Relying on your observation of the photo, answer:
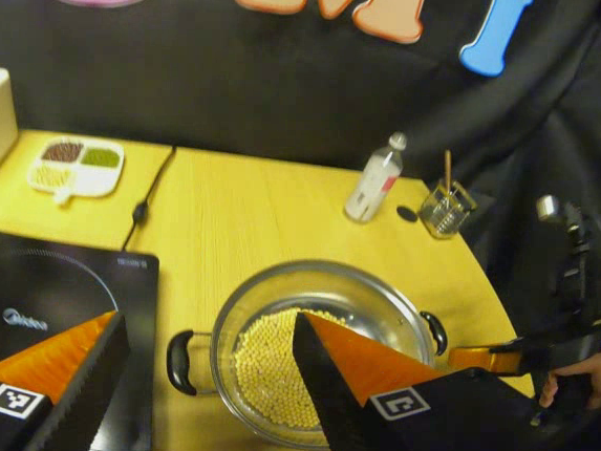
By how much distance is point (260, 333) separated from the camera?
325 millimetres

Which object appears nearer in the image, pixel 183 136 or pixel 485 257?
pixel 183 136

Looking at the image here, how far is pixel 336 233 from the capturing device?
1.842 ft

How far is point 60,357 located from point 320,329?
108mm

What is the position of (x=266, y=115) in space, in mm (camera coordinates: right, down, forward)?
(-55, -221, 568)

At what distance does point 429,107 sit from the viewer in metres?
0.627

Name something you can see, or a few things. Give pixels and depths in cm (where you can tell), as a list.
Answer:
- worktop (222, 214): 49.8 cm
- steel pot (273, 365)
- clear bottle (377, 180)
- black cord (141, 213)
- little wire holder (445, 209)
- black induction cooktop (35, 319): 23.4 cm

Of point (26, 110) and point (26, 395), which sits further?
point (26, 110)

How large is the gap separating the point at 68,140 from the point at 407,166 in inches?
28.07

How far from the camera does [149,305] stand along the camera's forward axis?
0.305m

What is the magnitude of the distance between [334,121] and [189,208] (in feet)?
1.082

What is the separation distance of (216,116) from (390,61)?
1.121ft

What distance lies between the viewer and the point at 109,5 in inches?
13.17

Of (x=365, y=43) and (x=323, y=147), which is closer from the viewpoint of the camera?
(x=365, y=43)

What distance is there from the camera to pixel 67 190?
39.6 cm

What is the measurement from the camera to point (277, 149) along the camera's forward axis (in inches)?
24.91

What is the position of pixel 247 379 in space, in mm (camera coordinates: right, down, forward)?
(-39, 164, 281)

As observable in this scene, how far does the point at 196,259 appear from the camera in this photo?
1.385ft
